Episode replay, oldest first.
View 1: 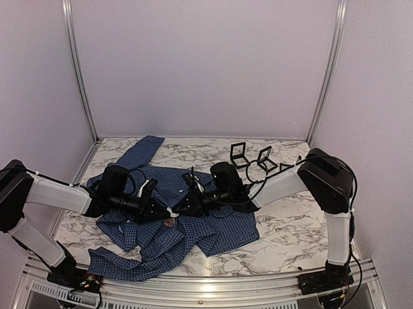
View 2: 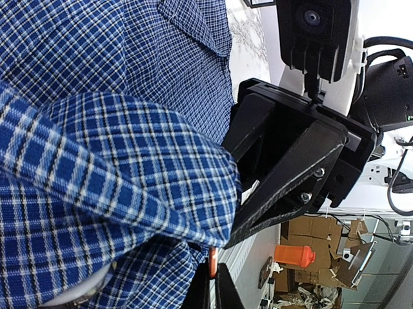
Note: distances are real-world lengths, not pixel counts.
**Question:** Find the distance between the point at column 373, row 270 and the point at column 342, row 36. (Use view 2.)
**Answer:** 348.7 cm.

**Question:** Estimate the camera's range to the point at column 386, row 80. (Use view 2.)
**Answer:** 12.6 cm.

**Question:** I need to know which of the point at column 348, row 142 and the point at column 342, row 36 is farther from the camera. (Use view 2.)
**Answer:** The point at column 348, row 142.

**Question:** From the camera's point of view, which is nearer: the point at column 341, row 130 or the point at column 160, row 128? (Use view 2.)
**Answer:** The point at column 160, row 128.

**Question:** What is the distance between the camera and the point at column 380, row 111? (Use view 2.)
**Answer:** 13.9 cm.

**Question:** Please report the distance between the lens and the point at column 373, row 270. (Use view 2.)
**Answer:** 218.9 cm.

